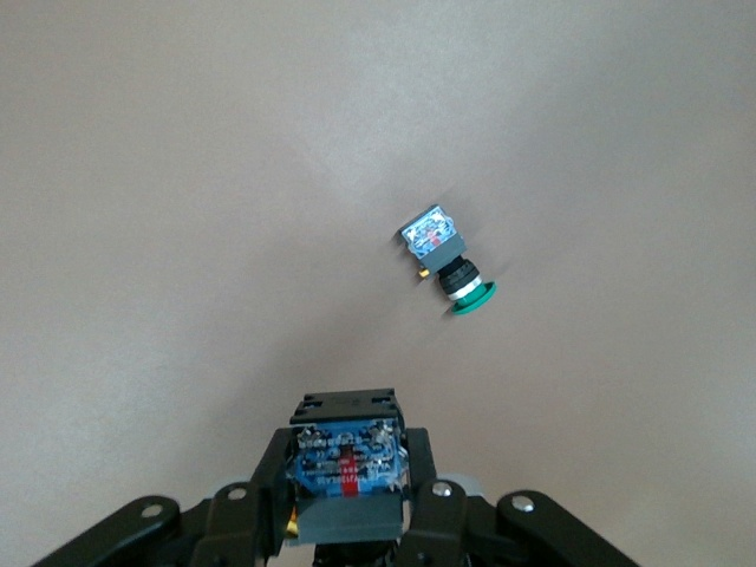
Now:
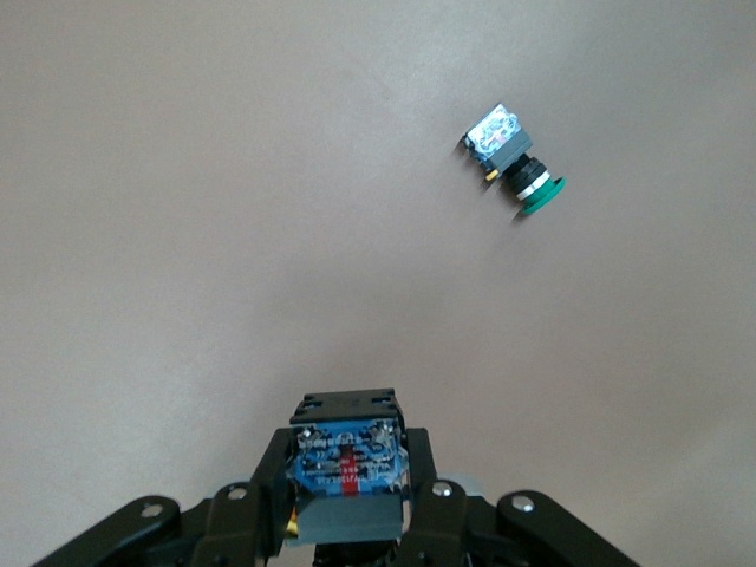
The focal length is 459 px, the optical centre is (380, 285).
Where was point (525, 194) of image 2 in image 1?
[456, 296]
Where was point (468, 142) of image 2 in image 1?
[403, 238]
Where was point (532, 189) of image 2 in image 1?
[463, 292]
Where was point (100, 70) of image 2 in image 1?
[28, 114]
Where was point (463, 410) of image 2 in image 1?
hidden
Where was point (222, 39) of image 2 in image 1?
[162, 99]
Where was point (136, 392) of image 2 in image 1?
[41, 443]
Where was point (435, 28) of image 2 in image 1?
[384, 115]
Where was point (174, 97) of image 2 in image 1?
[105, 152]
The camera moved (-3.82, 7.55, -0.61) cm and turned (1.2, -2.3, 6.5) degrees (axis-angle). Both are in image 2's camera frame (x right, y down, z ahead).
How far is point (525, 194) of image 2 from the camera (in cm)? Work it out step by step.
Same point in image 1: (456, 296)
Lens distortion: small
With the camera's turn undone = (456, 296) rotated by (-1.2, 2.3, -6.5) degrees = (476, 296)
Disparity in y = 296 − 194 = 102 px
Pixels from centre = 296 − 285 = 11 px
Depth = (focal length × move down − pixels from centre × move ahead) ÷ disparity = (459 × 7.55 − 11 × (-0.61)) ÷ 102 = (3465.45 − (-6.71)) ÷ 102 = 3472.16 ÷ 102 = 34.0 cm
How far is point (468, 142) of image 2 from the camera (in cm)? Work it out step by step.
Same point in image 1: (403, 238)
Lens distortion: small
With the camera's turn undone = (403, 238) rotated by (-1.2, 2.3, -6.5) degrees = (416, 244)
Disparity in y = 244 − 142 = 102 px
Pixels from centre = 244 − 285 = -41 px
Depth = (focal length × move down − pixels from centre × move ahead) ÷ disparity = (459 × 7.55 − (-41) × (-0.61)) ÷ 102 = (3465.45 − 25.01) ÷ 102 = 3440.44 ÷ 102 = 33.7 cm
